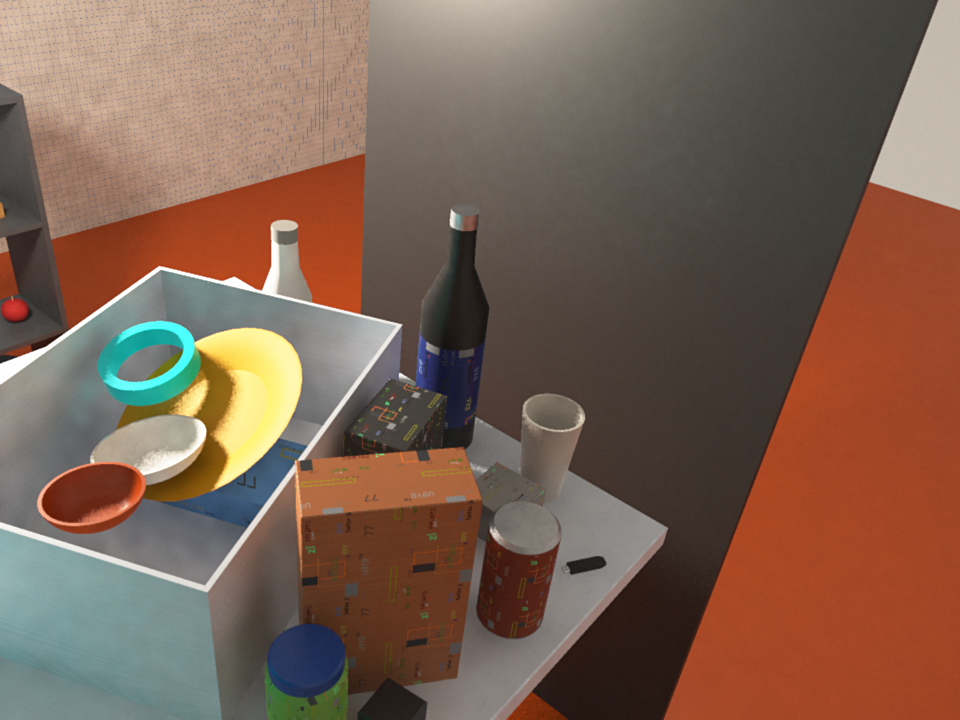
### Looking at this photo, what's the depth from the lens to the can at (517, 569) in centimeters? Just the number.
73.0

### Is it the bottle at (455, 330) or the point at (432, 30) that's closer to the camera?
bottle at (455, 330)

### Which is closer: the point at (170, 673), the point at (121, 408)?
point at (170, 673)

